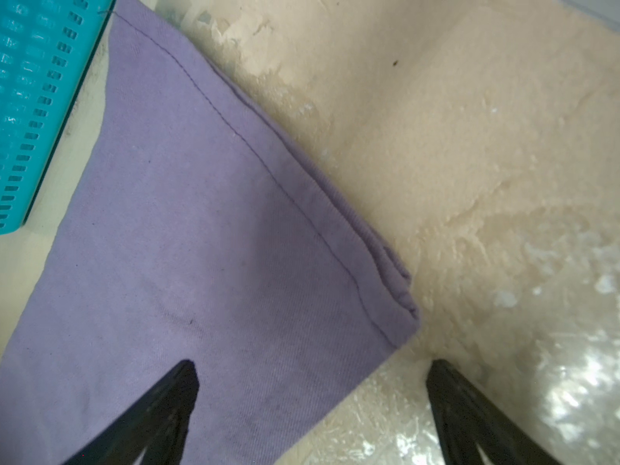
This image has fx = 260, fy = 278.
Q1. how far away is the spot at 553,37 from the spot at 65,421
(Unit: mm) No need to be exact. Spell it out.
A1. three hundred sixty-one millimetres

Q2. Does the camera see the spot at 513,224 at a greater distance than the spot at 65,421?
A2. nope

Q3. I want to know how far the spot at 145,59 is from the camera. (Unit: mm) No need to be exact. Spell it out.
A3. one hundred seventy-four millimetres

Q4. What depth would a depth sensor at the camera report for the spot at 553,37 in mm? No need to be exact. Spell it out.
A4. eighty-four millimetres

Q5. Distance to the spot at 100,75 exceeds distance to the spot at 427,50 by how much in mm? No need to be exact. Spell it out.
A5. one hundred four millimetres

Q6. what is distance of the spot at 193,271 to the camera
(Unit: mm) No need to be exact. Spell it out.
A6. one hundred fifty-two millimetres

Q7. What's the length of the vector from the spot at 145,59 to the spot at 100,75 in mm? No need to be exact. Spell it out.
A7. sixty-three millimetres

